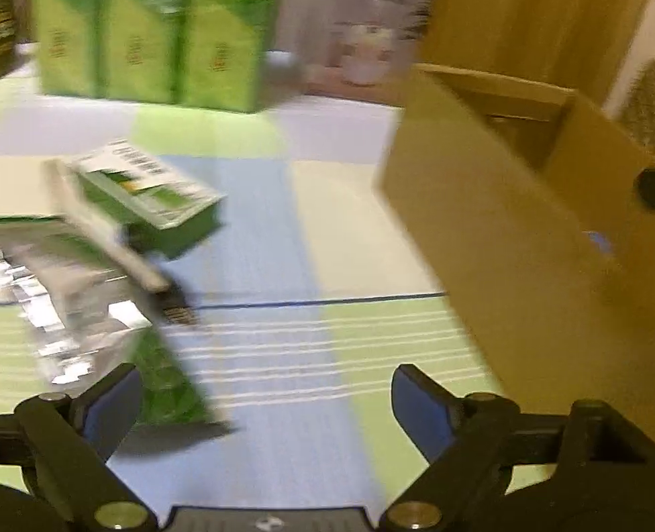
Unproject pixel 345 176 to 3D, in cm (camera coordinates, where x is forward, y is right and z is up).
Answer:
(47.0, 1.7, 8.4)

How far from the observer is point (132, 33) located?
0.43 m

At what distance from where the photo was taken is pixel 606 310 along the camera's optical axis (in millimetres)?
239

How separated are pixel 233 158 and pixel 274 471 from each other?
295mm

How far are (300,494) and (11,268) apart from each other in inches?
8.39

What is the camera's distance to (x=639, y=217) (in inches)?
16.30

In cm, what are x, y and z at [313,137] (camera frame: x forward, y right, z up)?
(51.0, -1.3, 13.4)

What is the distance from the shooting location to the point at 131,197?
33.4cm

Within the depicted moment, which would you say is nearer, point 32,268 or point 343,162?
point 32,268

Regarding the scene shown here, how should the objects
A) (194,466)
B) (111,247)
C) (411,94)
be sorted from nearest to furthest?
(194,466), (111,247), (411,94)

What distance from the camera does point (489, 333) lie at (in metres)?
0.34

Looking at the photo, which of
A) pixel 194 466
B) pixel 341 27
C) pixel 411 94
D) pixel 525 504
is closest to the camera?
pixel 525 504

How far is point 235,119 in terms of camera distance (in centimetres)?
50.3

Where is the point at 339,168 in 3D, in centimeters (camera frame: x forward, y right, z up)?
(48.2, 1.3, 9.5)

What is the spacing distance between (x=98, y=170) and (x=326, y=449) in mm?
258

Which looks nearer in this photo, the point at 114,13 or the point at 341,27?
the point at 114,13

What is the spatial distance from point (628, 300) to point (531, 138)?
0.30 meters

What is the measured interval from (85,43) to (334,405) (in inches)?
16.48

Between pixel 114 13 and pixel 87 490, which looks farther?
pixel 114 13

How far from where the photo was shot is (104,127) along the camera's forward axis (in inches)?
17.43

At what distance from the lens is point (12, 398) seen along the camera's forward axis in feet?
0.77

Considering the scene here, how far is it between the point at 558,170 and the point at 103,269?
464mm

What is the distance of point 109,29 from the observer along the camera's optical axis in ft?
1.39
